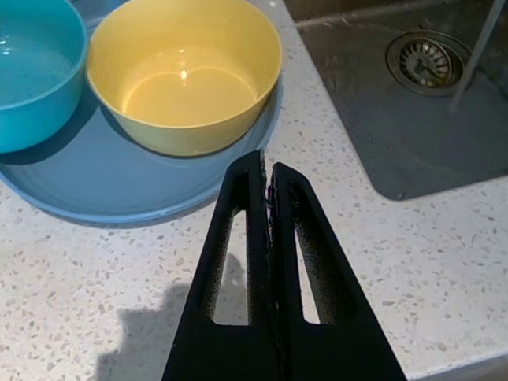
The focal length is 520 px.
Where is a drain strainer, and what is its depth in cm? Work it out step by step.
Position in the image: (426, 55)
Opposite edges: (389, 45), (460, 76)
Apparent size = sqrt((460 - 389)^2 + (76 - 45)^2) = 77 px
Real size: about 9.6 cm
Depth = focal length * real size / apparent size = 520 * 9.6 / 77 = 64.8 cm
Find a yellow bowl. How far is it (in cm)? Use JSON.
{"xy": [184, 47], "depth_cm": 36.4}
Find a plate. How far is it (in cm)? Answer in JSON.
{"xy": [90, 177], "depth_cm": 32.2}
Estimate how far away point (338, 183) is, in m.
0.33
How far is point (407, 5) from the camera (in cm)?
67.3
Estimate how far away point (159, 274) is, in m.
0.29
